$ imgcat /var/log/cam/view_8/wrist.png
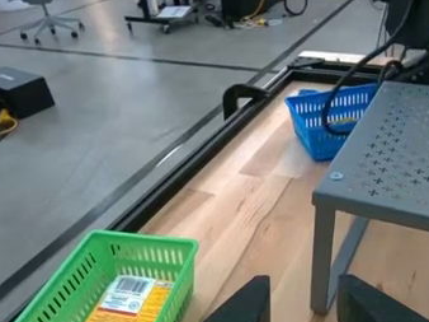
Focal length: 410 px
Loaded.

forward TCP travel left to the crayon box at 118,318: 20.1 cm
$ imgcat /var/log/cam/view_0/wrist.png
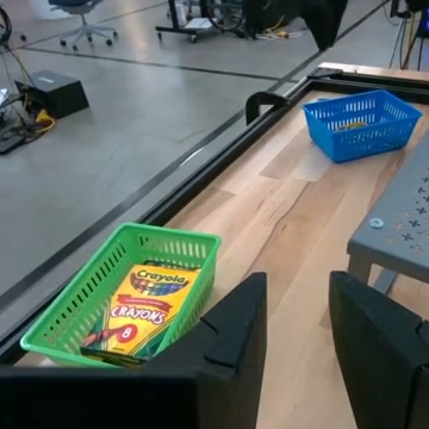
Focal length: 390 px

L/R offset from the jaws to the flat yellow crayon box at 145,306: left 11.7 cm
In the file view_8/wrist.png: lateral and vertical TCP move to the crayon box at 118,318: left 13.7 cm, down 14.4 cm
